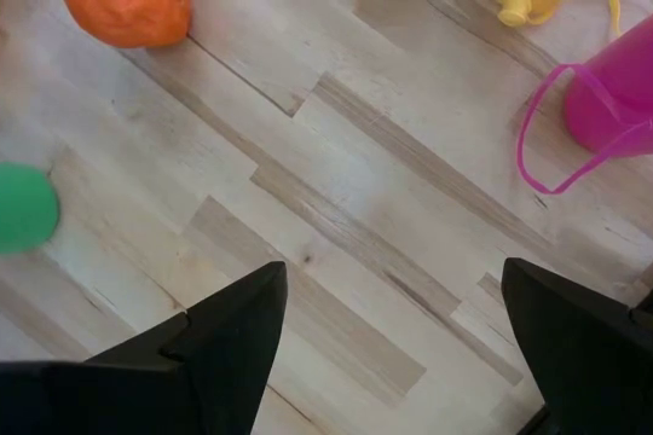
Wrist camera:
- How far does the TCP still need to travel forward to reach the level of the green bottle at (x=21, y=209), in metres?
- 0.180 metres
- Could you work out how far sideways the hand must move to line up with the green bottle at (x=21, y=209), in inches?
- Left 10.7 inches
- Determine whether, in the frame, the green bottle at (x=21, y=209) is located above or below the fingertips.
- Above
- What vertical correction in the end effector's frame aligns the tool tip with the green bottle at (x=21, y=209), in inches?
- Down 1.7 inches
